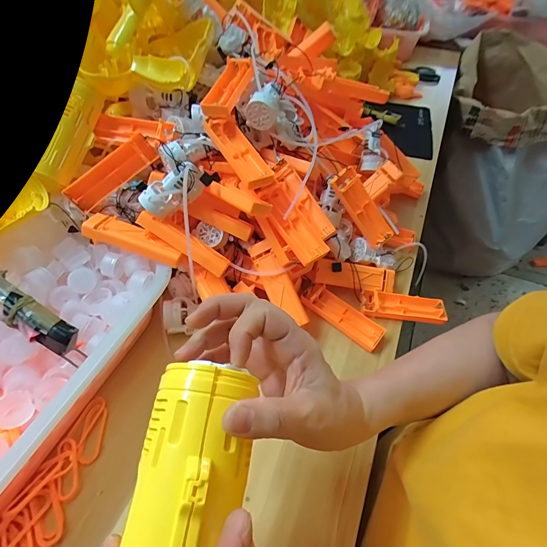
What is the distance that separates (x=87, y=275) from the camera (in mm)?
361

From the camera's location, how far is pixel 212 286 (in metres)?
0.380

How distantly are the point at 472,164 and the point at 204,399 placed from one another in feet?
3.825

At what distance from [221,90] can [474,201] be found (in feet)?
3.375

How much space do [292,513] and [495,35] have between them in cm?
135.4

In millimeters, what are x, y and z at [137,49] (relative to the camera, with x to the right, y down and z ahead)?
(-183, -300, 447)

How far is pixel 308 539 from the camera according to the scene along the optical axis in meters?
0.290

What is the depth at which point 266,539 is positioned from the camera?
28.6 cm

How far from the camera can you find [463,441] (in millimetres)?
231

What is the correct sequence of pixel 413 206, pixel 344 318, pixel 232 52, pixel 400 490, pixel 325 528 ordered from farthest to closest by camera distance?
pixel 413 206, pixel 232 52, pixel 344 318, pixel 325 528, pixel 400 490

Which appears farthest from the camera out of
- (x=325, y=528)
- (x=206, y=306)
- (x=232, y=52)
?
(x=232, y=52)

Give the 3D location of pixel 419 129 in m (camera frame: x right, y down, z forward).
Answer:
(0.337, -0.334, 0.770)

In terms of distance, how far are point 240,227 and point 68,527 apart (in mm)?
322

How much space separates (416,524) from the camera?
0.755 feet

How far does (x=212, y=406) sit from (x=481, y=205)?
123.4 centimetres

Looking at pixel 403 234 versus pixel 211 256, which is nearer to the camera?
pixel 211 256

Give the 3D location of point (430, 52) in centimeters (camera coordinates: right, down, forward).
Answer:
(58.0, -81.5, 122.5)

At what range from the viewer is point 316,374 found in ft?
0.709

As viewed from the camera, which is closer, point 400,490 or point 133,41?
point 400,490

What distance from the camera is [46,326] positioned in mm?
304

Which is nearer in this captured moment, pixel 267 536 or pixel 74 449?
pixel 267 536

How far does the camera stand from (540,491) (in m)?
0.171

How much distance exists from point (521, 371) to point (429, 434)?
0.296 feet
